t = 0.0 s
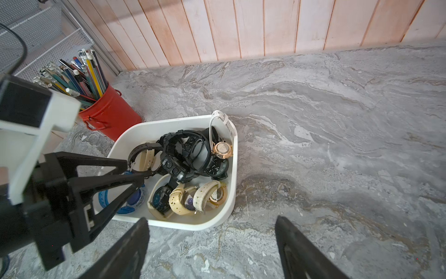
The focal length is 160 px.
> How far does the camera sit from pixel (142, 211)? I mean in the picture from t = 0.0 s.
Roughly 28.0 centimeters
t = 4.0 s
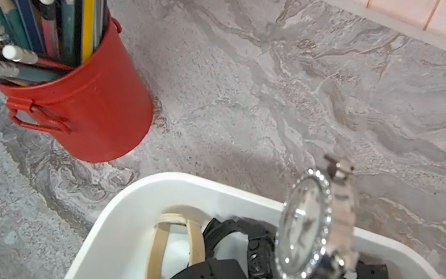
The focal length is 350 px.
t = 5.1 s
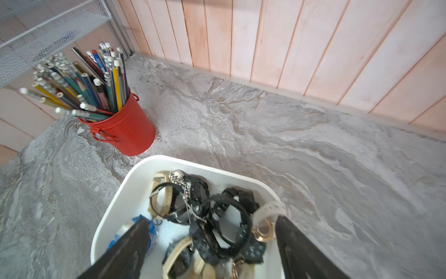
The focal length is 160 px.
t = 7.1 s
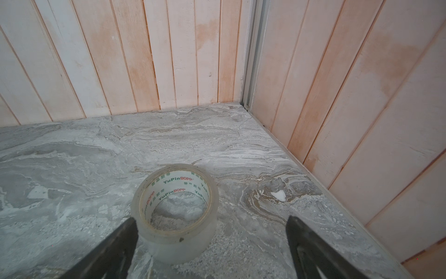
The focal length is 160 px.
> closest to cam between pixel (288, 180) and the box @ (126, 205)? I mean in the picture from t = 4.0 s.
The box @ (126, 205)
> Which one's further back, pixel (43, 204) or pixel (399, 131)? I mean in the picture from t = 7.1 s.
Pixel (43, 204)
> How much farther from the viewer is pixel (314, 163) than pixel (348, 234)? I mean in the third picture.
Roughly 6.2 centimeters
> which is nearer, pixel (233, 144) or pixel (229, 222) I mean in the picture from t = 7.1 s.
Pixel (229, 222)
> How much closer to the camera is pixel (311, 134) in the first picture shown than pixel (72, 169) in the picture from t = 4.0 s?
9.3 centimeters
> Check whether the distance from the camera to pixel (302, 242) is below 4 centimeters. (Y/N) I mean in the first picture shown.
N
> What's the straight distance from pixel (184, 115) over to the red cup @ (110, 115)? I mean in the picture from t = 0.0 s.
Roughly 16.3 centimeters
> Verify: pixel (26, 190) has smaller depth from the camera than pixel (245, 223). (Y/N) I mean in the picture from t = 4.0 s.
N
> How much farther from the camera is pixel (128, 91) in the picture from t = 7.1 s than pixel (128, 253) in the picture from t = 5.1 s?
33.9 centimeters
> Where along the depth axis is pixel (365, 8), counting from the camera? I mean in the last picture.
Roughly 20.0 centimeters
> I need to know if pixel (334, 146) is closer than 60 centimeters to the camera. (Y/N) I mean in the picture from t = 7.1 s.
Y
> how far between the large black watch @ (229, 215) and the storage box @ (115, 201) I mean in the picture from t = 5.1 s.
Roughly 18.1 centimeters
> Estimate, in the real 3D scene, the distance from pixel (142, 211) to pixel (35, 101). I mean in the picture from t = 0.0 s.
Roughly 21.7 centimeters
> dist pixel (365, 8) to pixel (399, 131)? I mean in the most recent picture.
Roughly 15.0 centimeters
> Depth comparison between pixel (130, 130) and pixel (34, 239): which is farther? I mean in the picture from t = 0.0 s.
Pixel (130, 130)
